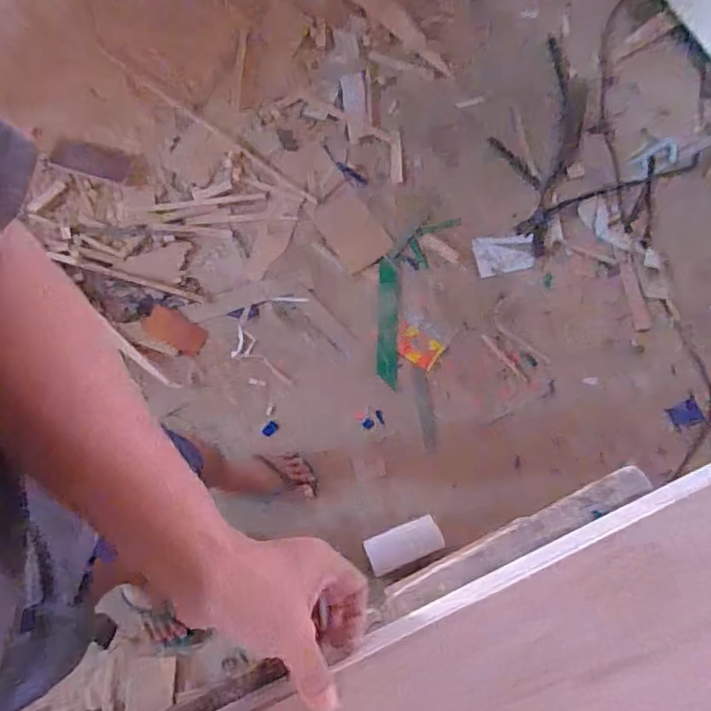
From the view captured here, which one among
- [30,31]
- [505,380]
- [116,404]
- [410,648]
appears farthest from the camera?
[30,31]

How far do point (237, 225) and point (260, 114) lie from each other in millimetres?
300

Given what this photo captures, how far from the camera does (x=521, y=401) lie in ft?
4.374

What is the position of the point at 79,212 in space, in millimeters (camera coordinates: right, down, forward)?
(-665, -346, 1380)

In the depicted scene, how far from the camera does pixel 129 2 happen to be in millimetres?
1514

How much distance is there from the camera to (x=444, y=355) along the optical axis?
1370 mm

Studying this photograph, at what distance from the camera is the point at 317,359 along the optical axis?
4.476 feet

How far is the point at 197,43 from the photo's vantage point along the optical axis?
4.985ft

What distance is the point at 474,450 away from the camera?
4.257 feet

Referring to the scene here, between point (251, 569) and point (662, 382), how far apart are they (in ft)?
4.076

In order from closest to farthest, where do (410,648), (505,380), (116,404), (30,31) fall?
(116,404) < (410,648) < (505,380) < (30,31)

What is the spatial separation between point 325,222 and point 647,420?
34.85 inches

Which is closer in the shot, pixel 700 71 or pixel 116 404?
pixel 116 404

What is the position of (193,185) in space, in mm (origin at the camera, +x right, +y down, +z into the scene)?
(-396, -417, 1404)

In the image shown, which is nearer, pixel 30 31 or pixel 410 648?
pixel 410 648

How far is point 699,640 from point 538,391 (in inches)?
38.28

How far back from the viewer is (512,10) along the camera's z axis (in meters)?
1.543

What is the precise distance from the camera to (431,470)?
1.288 meters

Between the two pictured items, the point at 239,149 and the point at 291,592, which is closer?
the point at 291,592

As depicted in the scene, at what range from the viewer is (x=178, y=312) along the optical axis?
4.442 ft

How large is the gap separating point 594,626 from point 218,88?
1.601 meters

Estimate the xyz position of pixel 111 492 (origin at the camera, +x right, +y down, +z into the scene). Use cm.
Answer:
(-14.3, 8.0, 33.6)

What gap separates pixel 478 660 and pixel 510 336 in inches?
41.95
